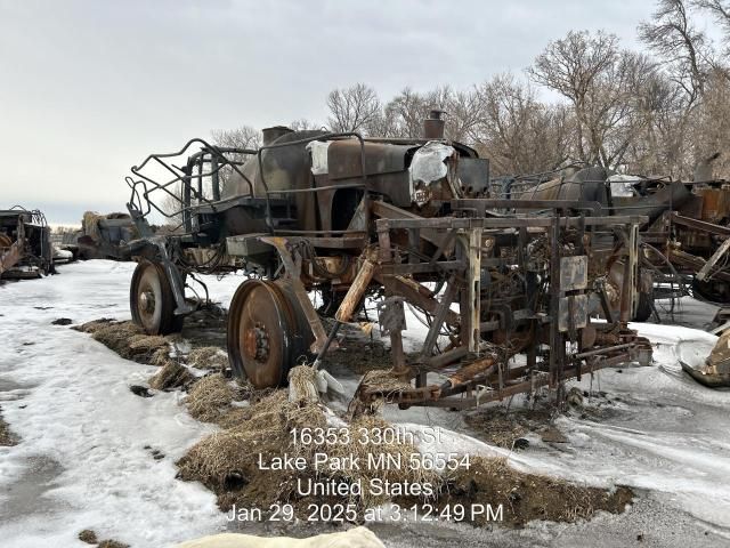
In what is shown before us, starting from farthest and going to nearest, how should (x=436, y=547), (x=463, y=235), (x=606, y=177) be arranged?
(x=606, y=177)
(x=463, y=235)
(x=436, y=547)

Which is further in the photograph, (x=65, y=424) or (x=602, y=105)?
(x=602, y=105)

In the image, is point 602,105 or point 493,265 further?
point 602,105

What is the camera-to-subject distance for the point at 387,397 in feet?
13.6

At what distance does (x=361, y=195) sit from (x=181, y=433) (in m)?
2.82

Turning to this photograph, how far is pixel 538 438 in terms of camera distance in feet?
14.8

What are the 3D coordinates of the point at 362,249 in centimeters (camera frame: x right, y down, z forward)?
(-3, -22, 550)

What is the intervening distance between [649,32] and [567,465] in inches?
1384

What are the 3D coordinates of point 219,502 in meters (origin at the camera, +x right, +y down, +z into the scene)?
(-0.84, 1.32, 3.54)

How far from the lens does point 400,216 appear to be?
206 inches

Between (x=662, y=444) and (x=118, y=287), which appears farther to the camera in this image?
(x=118, y=287)

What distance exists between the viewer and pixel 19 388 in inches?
234

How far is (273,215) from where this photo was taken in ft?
21.8

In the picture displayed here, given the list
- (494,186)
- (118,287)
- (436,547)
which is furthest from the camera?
(118,287)

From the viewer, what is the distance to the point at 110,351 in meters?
7.82

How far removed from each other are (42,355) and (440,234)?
5.16 m

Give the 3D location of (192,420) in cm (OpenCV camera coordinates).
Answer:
(-142, 120, 503)

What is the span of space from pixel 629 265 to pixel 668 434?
1.45 meters

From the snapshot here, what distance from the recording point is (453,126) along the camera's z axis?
32.0m

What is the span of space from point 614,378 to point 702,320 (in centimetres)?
560

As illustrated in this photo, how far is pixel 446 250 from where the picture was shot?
503cm

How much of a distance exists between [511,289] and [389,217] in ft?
4.00

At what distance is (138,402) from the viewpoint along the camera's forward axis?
18.2 ft
